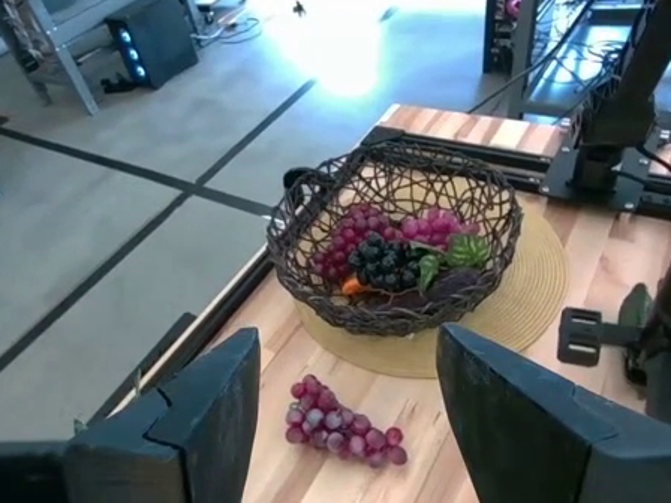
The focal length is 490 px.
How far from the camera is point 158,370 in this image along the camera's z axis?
604 millimetres

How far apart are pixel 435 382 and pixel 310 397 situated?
145 mm

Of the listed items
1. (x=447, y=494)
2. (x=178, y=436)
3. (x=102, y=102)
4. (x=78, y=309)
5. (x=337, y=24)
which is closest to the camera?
(x=178, y=436)

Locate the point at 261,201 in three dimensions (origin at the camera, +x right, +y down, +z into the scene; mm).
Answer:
(-348, -232, 2244)

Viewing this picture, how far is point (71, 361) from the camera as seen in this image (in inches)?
67.80

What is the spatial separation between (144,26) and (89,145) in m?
0.91

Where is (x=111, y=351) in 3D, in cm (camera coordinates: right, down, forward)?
(-83.1, 36.9, 173.2)

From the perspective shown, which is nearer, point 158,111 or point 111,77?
point 158,111

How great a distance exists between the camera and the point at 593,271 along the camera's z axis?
63.7 centimetres

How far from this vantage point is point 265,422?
551mm

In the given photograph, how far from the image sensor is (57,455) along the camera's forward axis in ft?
0.11

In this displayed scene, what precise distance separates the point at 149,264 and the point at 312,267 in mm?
1571

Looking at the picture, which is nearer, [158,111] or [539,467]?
[539,467]

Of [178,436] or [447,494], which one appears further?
[447,494]

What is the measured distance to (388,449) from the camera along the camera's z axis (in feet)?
1.59

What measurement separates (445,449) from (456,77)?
2.65 meters

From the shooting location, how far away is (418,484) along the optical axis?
48.1 cm

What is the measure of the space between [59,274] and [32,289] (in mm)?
126

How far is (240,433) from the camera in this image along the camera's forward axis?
0.09 meters

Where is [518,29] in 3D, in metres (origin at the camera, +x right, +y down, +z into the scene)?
(0.625, -0.763, 1.719)

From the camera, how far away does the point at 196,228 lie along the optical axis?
2174mm

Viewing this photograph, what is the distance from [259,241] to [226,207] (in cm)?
32.5

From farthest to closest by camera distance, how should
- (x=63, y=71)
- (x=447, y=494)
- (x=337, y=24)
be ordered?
(x=337, y=24)
(x=63, y=71)
(x=447, y=494)
